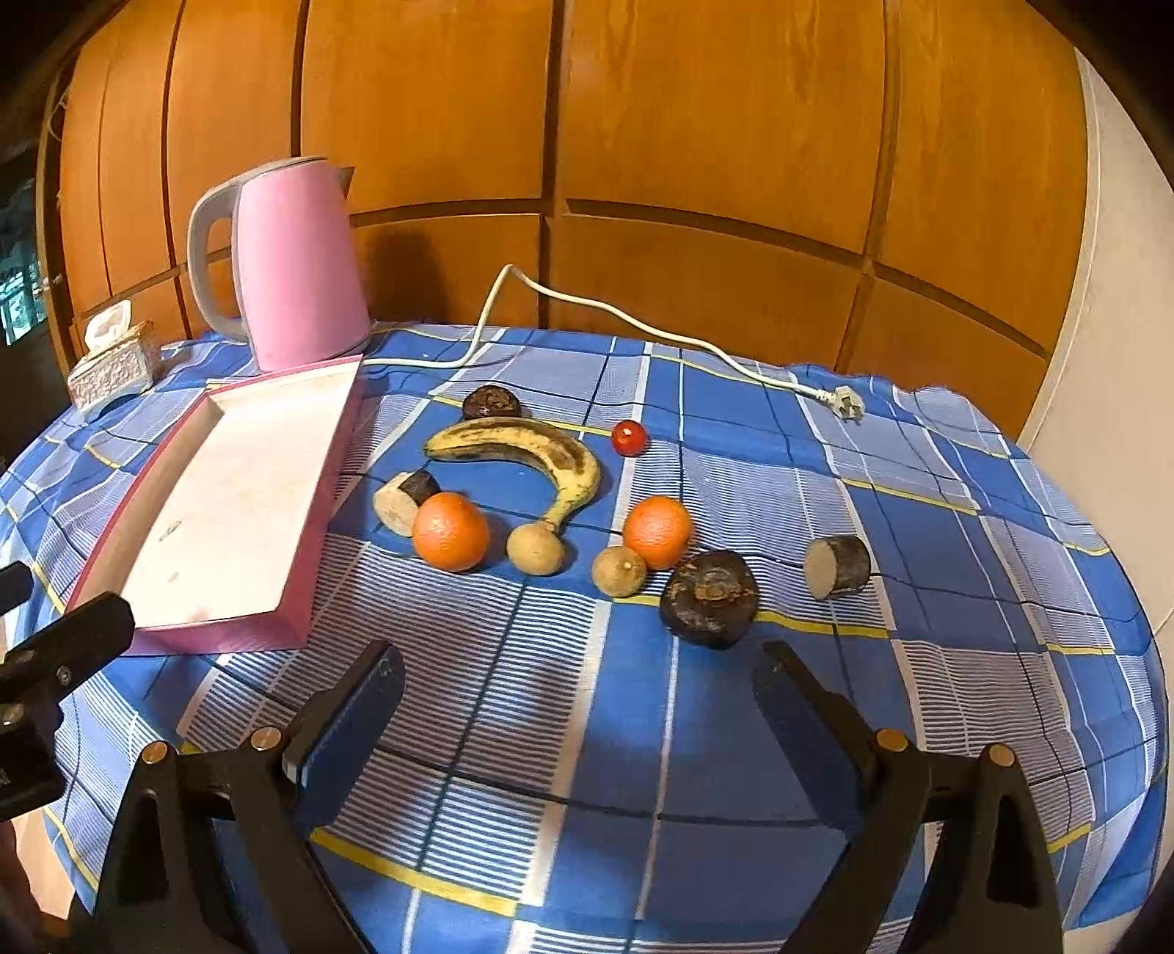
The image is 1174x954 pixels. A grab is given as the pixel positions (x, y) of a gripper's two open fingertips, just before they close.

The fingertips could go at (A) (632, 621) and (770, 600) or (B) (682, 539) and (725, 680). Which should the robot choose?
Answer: A

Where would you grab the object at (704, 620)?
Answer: [[624, 636], [769, 579]]

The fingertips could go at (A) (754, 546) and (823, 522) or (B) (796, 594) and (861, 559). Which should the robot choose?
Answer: B

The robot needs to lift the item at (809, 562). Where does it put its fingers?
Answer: [[789, 543], [875, 603]]

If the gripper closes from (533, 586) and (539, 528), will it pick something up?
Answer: Yes

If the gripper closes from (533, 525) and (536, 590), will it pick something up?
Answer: Yes

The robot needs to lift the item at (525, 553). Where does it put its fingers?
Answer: [[523, 596], [547, 521]]

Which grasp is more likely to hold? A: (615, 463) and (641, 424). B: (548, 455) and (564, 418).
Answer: A

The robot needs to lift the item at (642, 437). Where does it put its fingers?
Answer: [[596, 436], [662, 448]]

